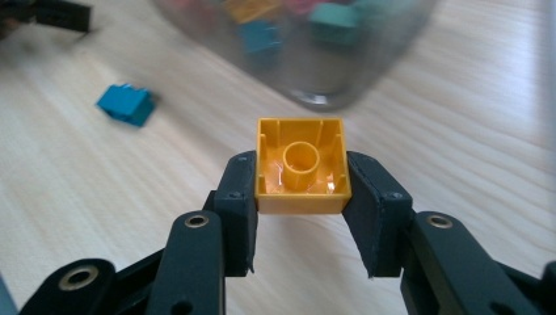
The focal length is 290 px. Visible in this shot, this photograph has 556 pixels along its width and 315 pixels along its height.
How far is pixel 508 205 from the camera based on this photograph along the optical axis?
137mm

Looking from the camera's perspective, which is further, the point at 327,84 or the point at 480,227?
the point at 327,84

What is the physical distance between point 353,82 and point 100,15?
0.25m

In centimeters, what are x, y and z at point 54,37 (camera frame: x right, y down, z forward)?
(-20.7, -11.1, 26.3)

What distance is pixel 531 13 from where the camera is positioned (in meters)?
0.19

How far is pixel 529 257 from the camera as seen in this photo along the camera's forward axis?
4.94 inches

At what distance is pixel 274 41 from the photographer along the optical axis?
0.21 m

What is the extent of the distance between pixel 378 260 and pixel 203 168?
0.12 metres

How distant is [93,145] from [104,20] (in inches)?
5.59

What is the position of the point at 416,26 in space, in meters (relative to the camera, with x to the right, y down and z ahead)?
(0.098, -0.092, 0.199)

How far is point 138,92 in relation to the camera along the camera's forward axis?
19.0 cm

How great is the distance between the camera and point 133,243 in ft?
0.52

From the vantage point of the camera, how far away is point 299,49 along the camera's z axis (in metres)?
0.20

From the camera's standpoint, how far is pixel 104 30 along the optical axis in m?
0.26

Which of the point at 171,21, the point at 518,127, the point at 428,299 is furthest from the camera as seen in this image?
the point at 171,21

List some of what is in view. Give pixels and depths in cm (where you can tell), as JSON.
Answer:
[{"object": "small orange plastic brick", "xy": [300, 164]}, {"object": "clear plastic bin", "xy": [341, 59]}, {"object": "small blue brick", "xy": [125, 103], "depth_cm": 18.7}]

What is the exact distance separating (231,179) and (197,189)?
0.300ft

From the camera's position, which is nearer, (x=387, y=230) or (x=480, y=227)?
(x=387, y=230)
